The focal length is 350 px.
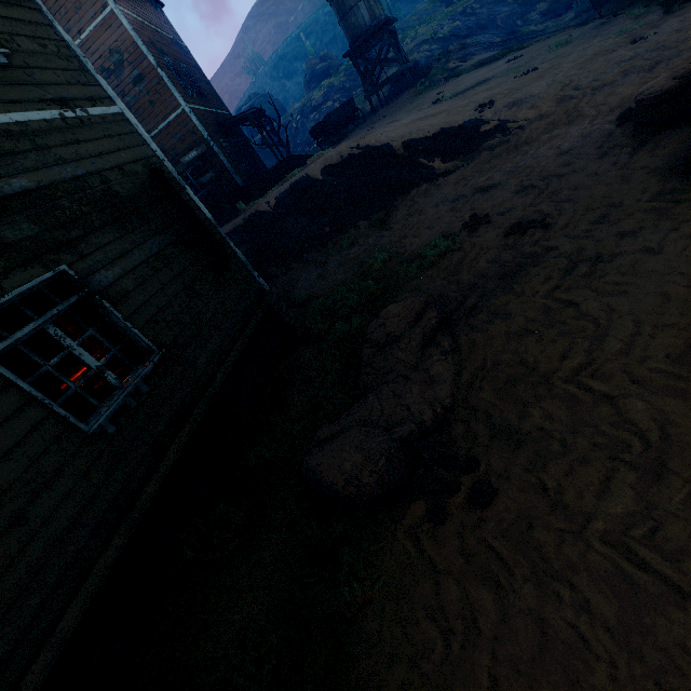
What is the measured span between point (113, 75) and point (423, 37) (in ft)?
89.1

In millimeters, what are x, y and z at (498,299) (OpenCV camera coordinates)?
(2064, -620, 4668)

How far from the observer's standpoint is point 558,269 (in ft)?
14.6

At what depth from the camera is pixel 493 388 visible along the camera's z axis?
11.8ft

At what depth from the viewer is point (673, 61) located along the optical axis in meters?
7.57

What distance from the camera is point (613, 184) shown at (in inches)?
206

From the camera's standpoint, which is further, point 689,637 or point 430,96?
point 430,96

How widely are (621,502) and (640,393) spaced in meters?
0.97

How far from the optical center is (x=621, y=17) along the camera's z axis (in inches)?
490

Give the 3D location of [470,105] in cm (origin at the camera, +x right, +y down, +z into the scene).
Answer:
(431, -829, 1193)

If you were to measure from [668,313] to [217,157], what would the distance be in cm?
1903

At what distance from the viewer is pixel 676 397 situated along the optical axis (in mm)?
2604

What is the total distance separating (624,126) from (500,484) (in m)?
7.48

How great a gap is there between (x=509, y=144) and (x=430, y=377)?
28.5 ft

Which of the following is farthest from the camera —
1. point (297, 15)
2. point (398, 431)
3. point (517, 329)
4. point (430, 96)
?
point (297, 15)

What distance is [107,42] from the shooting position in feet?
48.4

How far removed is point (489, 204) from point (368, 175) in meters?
5.75

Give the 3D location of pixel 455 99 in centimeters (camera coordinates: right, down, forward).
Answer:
(439, -984, 1384)

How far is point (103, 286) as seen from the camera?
14.6 feet

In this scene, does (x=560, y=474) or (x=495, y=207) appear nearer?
(x=560, y=474)

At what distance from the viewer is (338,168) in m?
12.3

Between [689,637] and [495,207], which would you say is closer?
[689,637]

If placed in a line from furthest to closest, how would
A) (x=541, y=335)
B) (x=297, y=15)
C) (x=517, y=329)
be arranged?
(x=297, y=15) > (x=517, y=329) > (x=541, y=335)
